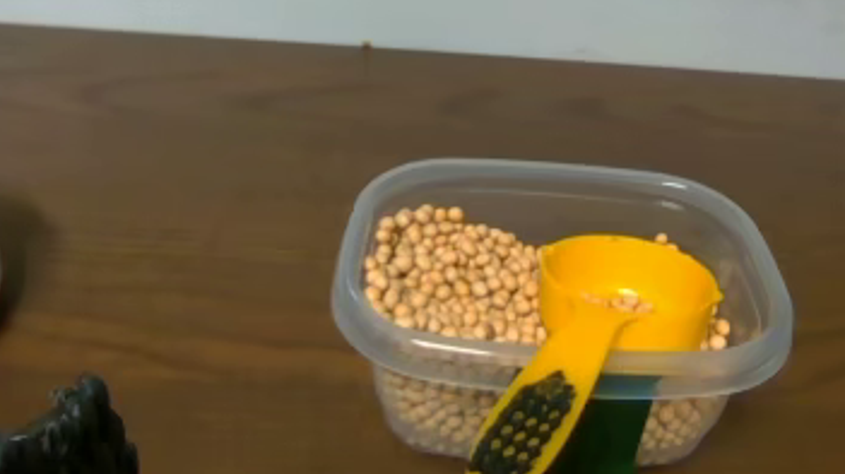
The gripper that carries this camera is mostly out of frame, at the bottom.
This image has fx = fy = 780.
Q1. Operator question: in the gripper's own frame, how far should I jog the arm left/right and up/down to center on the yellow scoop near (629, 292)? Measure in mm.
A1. 49 mm to the right, 97 mm down

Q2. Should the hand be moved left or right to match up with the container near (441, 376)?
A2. Left

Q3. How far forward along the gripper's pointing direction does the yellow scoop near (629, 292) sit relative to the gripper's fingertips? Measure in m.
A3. Roughly 0.190 m

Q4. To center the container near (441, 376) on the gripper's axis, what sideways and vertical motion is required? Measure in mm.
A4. 19 mm to the left, 82 mm down

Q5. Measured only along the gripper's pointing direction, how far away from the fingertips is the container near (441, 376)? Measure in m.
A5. Roughly 0.119 m

